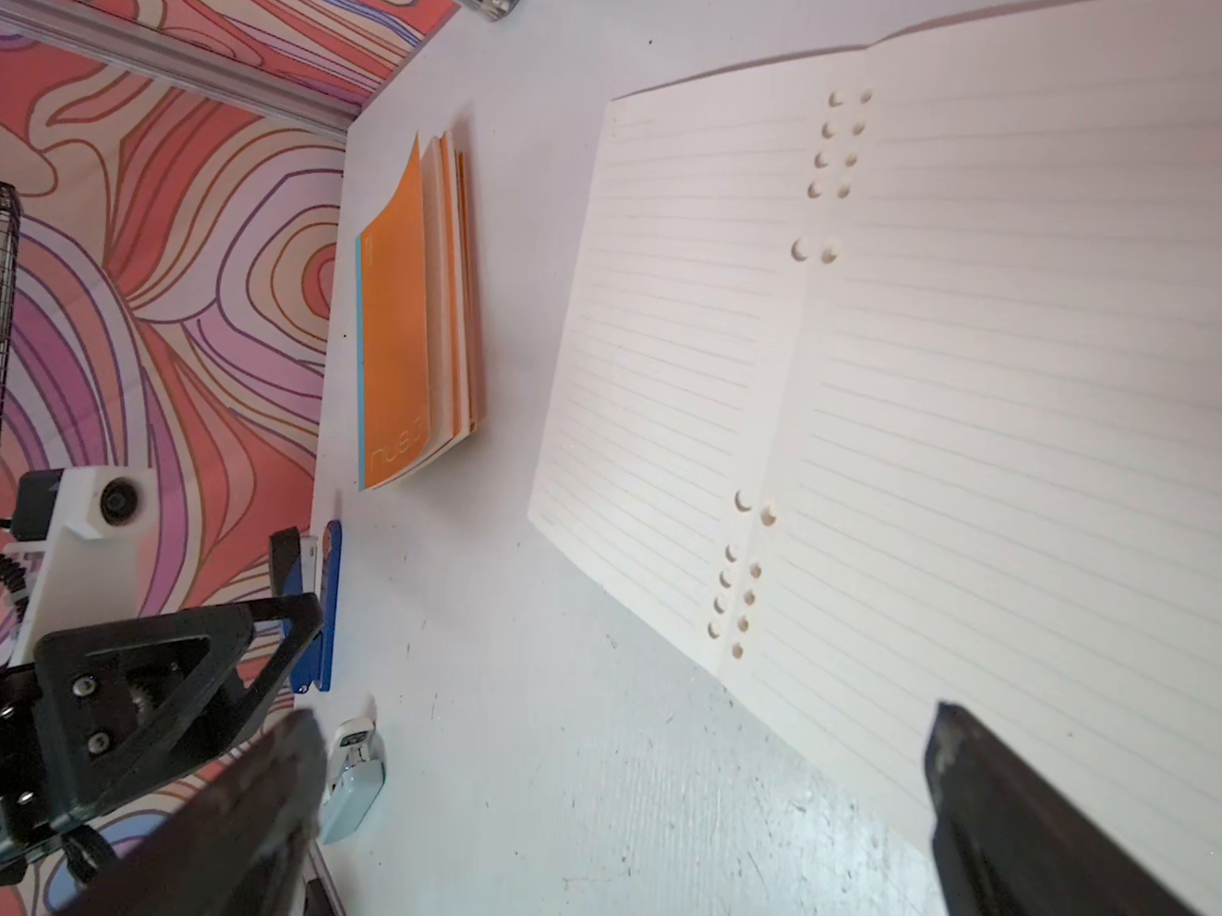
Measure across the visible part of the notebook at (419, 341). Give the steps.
True size ≈ 23.2 cm
Edge pixels: (416, 141), (422, 464)
Apparent size = √((422 - 416)² + (464 - 141)²) = 323 px
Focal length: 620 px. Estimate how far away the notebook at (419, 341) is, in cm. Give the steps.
Distance = focal length × true size / apparent size = 620 × 23.2 / 323 = 44.5 cm
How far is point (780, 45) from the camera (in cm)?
24.1
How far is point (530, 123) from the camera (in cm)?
39.5
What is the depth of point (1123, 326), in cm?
14.5
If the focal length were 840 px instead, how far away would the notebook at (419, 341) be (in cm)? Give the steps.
Distance = focal length × true size / apparent size = 840 × 23.2 / 323 = 60.3 cm
